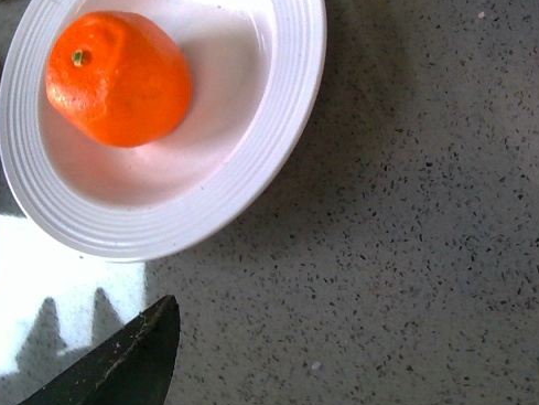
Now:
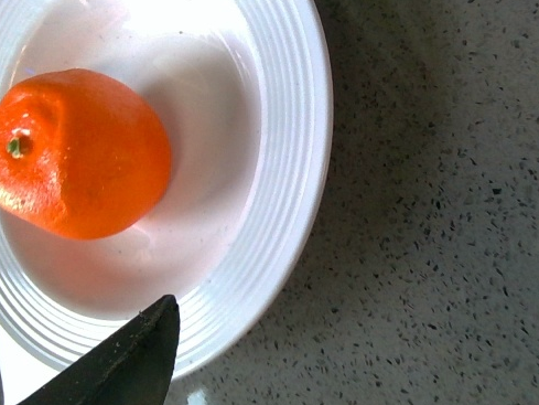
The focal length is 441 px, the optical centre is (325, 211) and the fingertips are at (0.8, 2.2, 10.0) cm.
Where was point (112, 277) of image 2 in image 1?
[122, 182]
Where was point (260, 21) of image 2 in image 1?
[283, 6]
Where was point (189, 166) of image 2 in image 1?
[202, 107]
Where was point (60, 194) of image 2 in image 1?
[104, 98]
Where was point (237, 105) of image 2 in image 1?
[251, 70]
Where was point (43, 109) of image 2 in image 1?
[107, 34]
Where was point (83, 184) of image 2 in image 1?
[124, 95]
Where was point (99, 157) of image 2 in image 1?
[141, 78]
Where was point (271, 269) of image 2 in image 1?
[246, 189]
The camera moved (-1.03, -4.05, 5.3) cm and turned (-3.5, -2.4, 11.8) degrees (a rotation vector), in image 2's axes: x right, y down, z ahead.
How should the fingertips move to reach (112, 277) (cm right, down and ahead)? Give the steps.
Same point in image 1: (122, 182)
Lens distortion: small
With the camera's turn undone = (122, 182) rotated by (3.5, 2.4, -11.8) degrees = (139, 196)
Disparity in y = 196 - 277 = -81 px
Pixels from centre = 196 - 211 = -15 px
Depth = (focal length × move down - pixels from centre × move ahead) / disparity = (441 × (-4.05) - (-15) × 5.3) / (-81) = (-1786.05 - (-79.5)) / (-81) = -1706.55 / (-81) = 21.1 cm
Right of the camera = (x - centre x) × depth / focal length = (112 - 325) × 21.1 / 441 = -10.2 cm
Down from the camera = (y - centre y) × depth / focal length = (277 - 211) × 21.1 / 441 = 3.2 cm
Offset = (right, down, depth) - fingertips = (-10.2, 3.2, 21.1) - (0.8, 2.2, 10.0) = (-11.0, 1.0, 11.1) cm
Between the fingers? no
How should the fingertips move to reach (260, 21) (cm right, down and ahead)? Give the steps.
Same point in image 1: (283, 6)
Lens distortion: small
With the camera's turn undone = (283, 6) rotated by (3.5, 2.4, -11.8) degrees = (256, -15)
Disparity in y = -15 - 21 = -36 px
Pixels from centre = -15 - 211 = -226 px
Depth = (focal length × move down - pixels from centre × move ahead) / disparity = (441 × (-4.05) - (-226) × 5.3) / (-36) = (-1786.05 - (-1197.8)) / (-36) = -588.25 / (-36) = 16.3 cm
Right of the camera = (x - centre x) × depth / focal length = (260 - 325) × 16.3 / 441 = -2.4 cm
Down from the camera = (y - centre y) × depth / focal length = (21 - 211) × 16.3 / 441 = -7.0 cm
Offset = (right, down, depth) - fingertips = (-2.4, -7.0, 16.3) - (0.8, 2.2, 10.0) = (-3.2, -9.2, 6.3) cm
Between the fingers? no
